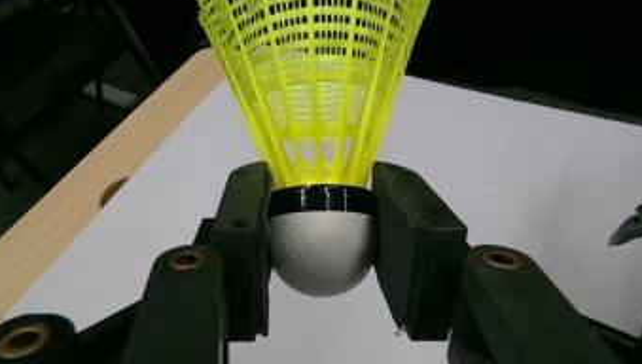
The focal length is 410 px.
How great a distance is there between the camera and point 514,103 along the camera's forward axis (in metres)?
0.41

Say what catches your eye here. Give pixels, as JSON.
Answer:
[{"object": "yellow plastic shuttlecock", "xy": [315, 112]}]

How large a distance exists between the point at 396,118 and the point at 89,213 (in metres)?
0.32

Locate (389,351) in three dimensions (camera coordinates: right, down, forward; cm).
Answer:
(4.6, 11.5, 27.8)

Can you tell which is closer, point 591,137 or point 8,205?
point 591,137

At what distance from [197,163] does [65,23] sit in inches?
36.93

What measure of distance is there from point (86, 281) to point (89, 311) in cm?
2.9

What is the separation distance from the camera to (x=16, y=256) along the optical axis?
0.37m

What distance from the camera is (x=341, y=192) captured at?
0.279ft

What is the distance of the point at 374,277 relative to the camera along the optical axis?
1.024ft

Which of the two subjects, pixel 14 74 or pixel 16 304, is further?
pixel 14 74

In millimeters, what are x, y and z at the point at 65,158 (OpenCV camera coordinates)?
(-879, -82, 1355)

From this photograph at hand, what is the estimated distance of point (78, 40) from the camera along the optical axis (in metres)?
0.99

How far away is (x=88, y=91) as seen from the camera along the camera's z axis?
5.055 feet

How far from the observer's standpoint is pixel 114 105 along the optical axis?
1496 millimetres

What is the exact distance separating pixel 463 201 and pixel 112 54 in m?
1.01

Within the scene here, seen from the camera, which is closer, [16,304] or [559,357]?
[559,357]

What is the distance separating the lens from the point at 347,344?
0.28 m
